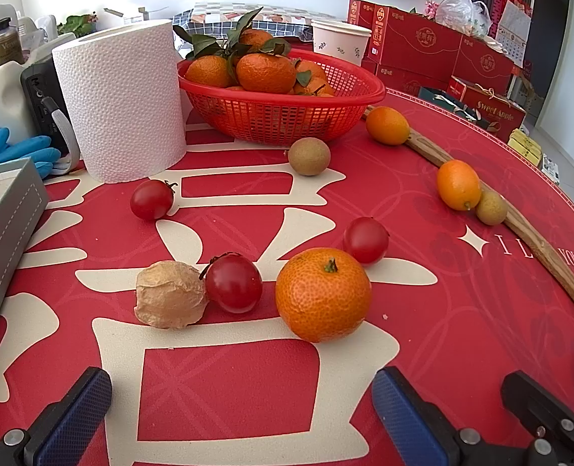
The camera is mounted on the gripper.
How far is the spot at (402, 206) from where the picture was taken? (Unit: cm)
Roughly 19.2 centimeters from the viewpoint.
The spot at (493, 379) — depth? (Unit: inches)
Looks like 4.5 inches.
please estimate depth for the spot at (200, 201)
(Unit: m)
Close to 0.173 meters.
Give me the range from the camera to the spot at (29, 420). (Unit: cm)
It's about 7.3 centimeters away.
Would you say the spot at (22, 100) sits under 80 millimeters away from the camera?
No.
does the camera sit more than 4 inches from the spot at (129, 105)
Yes.
